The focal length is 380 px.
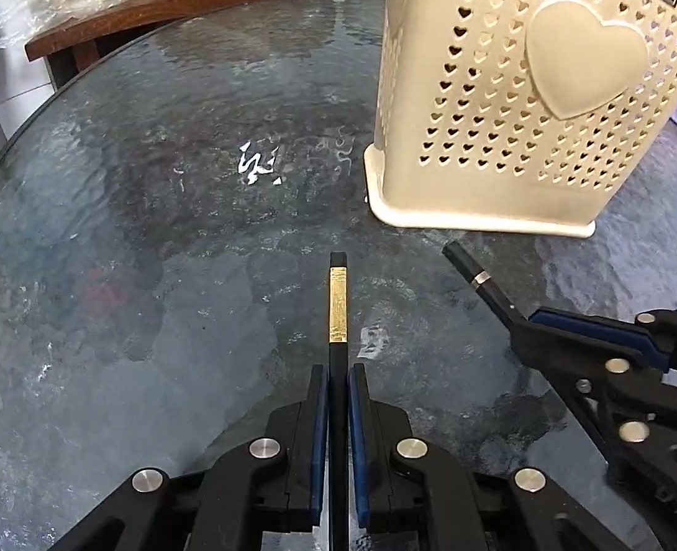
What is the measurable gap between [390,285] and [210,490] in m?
0.113

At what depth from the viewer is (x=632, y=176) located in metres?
0.232

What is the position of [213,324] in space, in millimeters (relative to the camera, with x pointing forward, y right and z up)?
(143, -49, -19)

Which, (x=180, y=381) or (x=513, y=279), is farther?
(x=513, y=279)

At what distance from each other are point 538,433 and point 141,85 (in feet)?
1.156

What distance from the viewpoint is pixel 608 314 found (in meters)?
0.157

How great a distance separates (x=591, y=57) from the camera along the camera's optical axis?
3.80 inches

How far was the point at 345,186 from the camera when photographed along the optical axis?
0.631 feet

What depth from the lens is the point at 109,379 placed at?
0.126m

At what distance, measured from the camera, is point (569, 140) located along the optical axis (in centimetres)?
13.1

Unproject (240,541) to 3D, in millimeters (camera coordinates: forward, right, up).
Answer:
(52, -17, -45)

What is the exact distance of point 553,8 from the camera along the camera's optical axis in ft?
0.276

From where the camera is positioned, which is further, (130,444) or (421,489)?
(130,444)

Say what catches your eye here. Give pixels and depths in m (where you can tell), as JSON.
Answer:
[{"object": "beige utensil holder", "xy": [527, 75], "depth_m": 0.109}, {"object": "wooden counter", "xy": [192, 3], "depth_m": 0.449}, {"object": "gold band", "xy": [337, 303]}, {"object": "silver-ringed chopstick", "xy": [474, 275], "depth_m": 0.161}, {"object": "round dark glass table", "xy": [123, 231]}]

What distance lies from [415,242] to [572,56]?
0.107 meters

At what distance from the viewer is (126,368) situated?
12.9cm

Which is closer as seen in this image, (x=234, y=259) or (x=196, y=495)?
(x=196, y=495)

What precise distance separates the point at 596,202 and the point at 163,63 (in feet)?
1.156
